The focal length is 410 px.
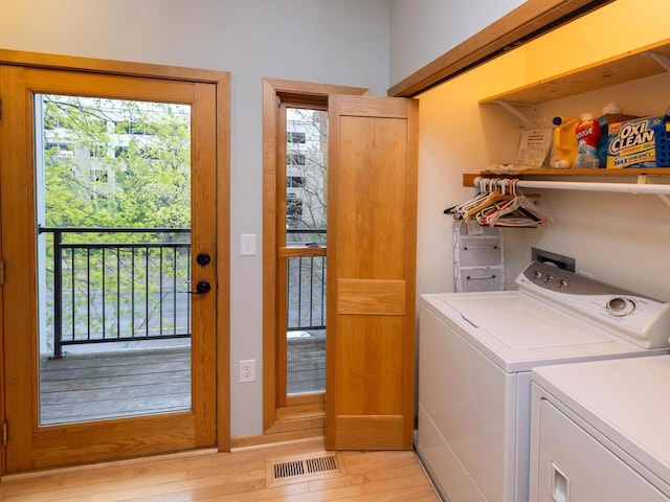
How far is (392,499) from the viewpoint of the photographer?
6.43ft

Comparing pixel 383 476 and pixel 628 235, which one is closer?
pixel 628 235

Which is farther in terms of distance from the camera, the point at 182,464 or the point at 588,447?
the point at 182,464

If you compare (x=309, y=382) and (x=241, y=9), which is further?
(x=309, y=382)

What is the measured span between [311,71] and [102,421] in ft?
7.11

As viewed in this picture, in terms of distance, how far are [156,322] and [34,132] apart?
1.10m

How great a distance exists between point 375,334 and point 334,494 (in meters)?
0.80

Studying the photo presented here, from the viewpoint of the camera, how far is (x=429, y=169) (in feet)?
7.79

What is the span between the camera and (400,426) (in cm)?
231

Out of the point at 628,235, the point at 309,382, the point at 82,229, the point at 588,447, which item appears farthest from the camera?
the point at 309,382

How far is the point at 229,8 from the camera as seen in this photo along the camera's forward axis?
2096 millimetres

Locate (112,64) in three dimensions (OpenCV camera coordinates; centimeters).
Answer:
(-106, -89, 196)

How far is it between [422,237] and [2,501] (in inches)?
95.9

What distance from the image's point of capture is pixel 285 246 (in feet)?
7.81

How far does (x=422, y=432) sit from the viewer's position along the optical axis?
2.19 meters

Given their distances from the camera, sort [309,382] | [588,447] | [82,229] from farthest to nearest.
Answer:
1. [309,382]
2. [82,229]
3. [588,447]

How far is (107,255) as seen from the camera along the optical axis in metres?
2.13

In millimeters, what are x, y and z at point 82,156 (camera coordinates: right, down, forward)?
(-1260, -472, 2053)

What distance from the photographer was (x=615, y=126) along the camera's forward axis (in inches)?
65.7

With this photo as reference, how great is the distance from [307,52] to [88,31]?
3.43ft

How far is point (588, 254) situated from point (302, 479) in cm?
180

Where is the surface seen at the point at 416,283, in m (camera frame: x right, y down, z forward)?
(0.45, 0.18, 2.31)

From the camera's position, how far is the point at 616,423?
1.03m
